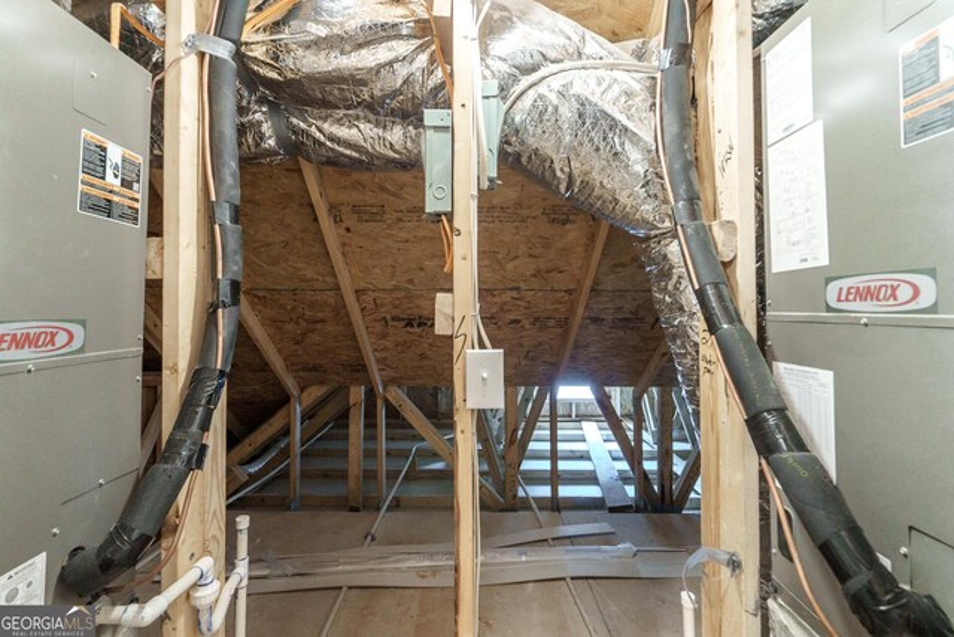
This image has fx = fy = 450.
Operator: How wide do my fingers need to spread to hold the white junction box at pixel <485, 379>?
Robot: 7.2 centimeters
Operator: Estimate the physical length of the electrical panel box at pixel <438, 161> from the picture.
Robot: 21.3 centimeters
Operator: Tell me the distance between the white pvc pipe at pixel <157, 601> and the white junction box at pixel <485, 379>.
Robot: 67.7 centimeters
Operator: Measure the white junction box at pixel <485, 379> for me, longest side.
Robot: 11.3 centimeters
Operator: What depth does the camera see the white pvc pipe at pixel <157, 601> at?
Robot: 77.6 centimeters
